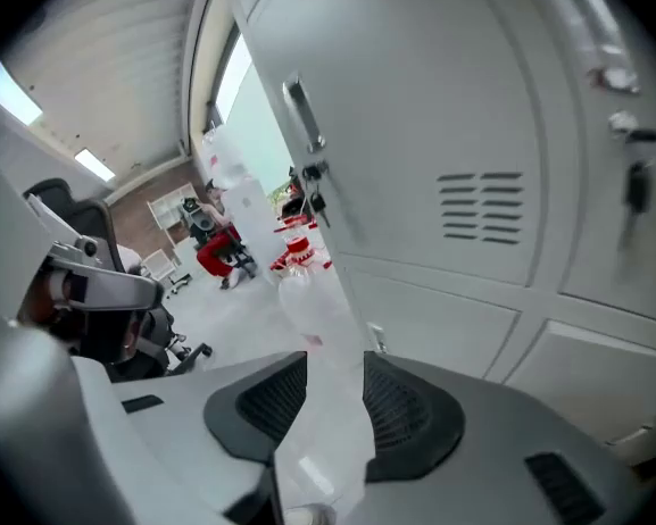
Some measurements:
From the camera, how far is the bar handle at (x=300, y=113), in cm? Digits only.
18.4

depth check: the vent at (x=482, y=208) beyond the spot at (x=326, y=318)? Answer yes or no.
no

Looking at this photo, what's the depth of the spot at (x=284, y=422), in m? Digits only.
0.075

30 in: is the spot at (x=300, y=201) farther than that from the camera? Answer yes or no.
yes

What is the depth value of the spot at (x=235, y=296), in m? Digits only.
1.659

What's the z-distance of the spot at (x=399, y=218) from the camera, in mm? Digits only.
175

